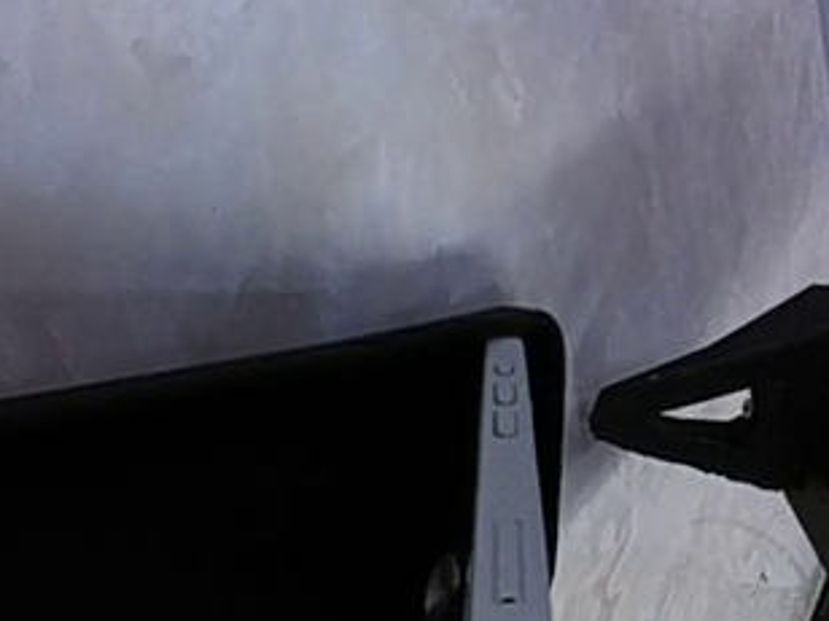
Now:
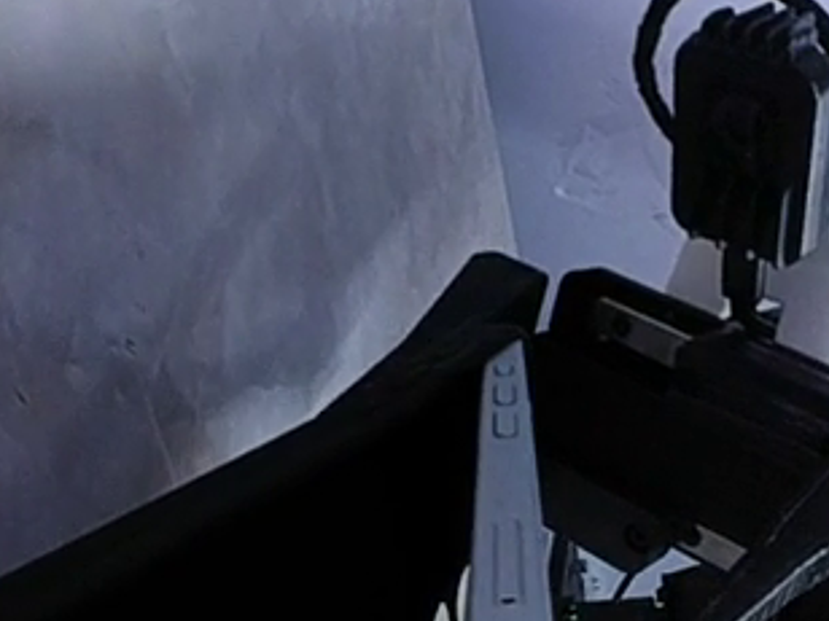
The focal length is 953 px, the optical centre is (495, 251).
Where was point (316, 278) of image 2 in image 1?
[637, 279]
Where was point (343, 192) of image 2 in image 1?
[671, 189]
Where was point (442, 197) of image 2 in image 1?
[773, 184]
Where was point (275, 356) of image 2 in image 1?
[588, 361]
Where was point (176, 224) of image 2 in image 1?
[498, 237]
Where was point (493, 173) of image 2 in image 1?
[827, 153]
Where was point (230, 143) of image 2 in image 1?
[558, 150]
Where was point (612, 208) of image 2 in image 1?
out of view
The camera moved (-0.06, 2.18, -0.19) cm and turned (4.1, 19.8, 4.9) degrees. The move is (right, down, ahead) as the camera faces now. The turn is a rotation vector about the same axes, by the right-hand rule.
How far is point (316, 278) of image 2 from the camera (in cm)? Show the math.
Same point in image 1: (637, 279)
Lens distortion: small
With the camera's turn undone = (637, 279) rotated by (-4.1, -19.8, -4.9) degrees = (309, 351)
Parallax in y = 351 - 278 = 73 px
Pixels from centre = 351 - 251 = 100 px
Depth = (focal length * move down - pixels from centre * move ahead) / parallax = (953 * 2.18 - 100 * (-0.19)) / 73 = (2077.54 - (-19)) / 73 = 2096.54 / 73 = 28.7 cm
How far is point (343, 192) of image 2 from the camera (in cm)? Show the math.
Same point in image 1: (671, 189)
Lens distortion: small
With the camera's turn undone = (671, 189) rotated by (-4.1, -19.8, -4.9) degrees = (336, 257)
Parallax in y = 257 - 192 = 65 px
Pixels from centre = 257 - 251 = 6 px
Depth = (focal length * move down - pixels from centre * move ahead) / parallax = (953 * 2.18 - 6 * (-0.19)) / 65 = (2077.54 - (-1.14)) / 65 = 2078.68 / 65 = 32.0 cm
